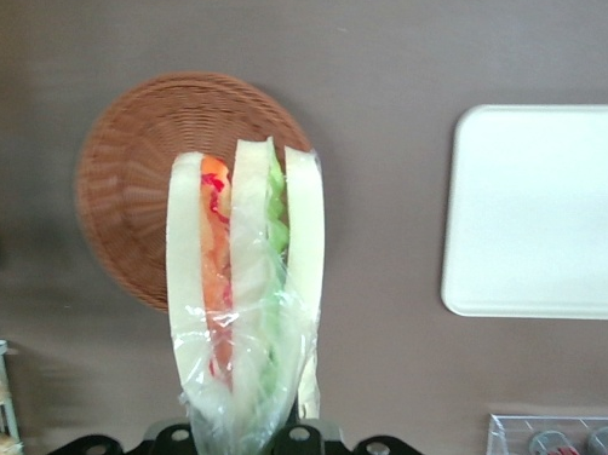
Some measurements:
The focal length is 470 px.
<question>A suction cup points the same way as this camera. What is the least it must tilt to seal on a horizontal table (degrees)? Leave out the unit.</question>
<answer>13</answer>
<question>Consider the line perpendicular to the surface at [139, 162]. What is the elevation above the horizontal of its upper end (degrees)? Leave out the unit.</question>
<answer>86</answer>
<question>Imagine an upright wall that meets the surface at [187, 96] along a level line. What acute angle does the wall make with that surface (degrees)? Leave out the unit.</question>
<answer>33</answer>
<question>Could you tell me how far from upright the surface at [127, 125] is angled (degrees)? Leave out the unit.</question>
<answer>36</answer>
